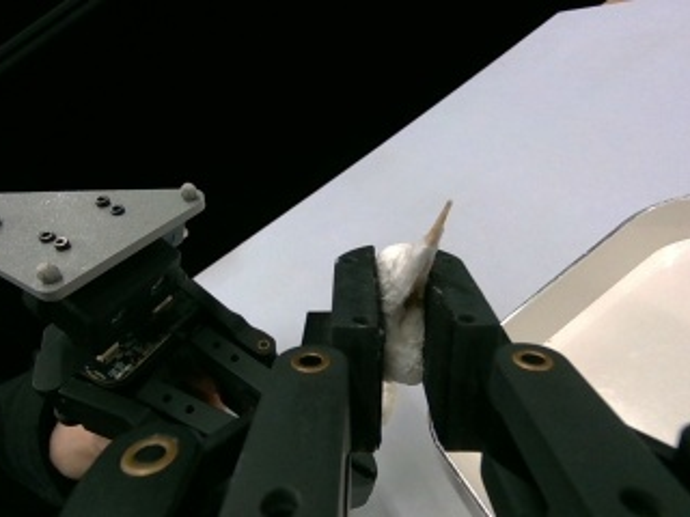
**please estimate depth for the marshmallow seen at column 399, row 309
(A) 10 cm
(B) 5 cm
(C) 3 cm**
(A)

**Point column 462, row 414 — depth?
(A) 12 cm
(B) 8 cm**
(B)

**Point column 410, row 431 — depth?
(A) 35 cm
(B) 20 cm**
(B)

**What distance is there between point column 410, row 431 and the marshmallow seen at column 399, row 309?
(A) 21 cm
(B) 35 cm
(C) 12 cm
(D) 60 cm**
(C)

**Where along the depth axis is point column 337, row 406, counting from the camera?
(A) 10 cm
(B) 6 cm
(C) 2 cm
(D) 4 cm**
(B)

**Depth estimate for point column 581, row 328, please.
(A) 19 cm
(B) 28 cm**
(A)

**Depth reading at point column 305, row 266?
(A) 54 cm
(B) 38 cm**
(B)

